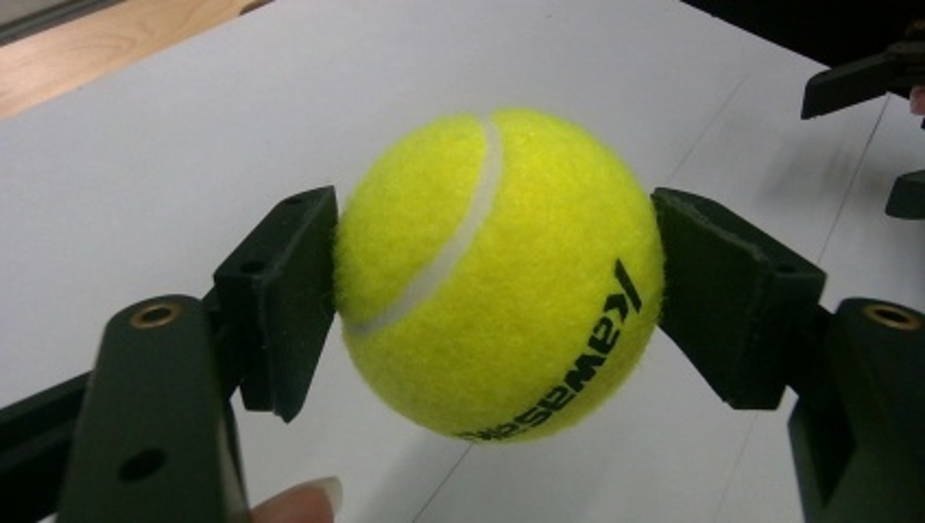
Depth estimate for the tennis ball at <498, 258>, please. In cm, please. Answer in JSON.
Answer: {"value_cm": 7.8}
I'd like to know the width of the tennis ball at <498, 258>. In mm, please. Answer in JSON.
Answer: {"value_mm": 66}
